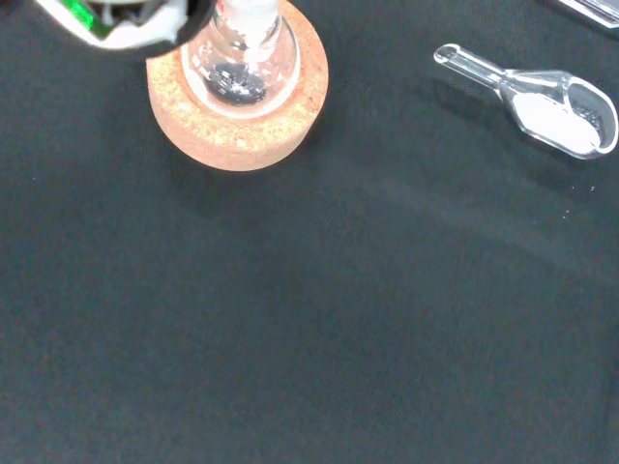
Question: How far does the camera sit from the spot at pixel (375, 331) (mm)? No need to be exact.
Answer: 277 millimeters

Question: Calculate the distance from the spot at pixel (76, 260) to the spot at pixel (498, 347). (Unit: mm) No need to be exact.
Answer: 200 millimeters

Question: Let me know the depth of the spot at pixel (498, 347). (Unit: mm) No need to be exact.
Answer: 291 millimeters

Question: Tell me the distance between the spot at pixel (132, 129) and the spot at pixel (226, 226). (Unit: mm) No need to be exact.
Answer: 61 millimeters

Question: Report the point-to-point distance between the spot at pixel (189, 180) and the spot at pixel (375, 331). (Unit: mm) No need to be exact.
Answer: 111 millimeters

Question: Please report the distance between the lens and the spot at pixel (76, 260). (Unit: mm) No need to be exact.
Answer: 251 millimeters

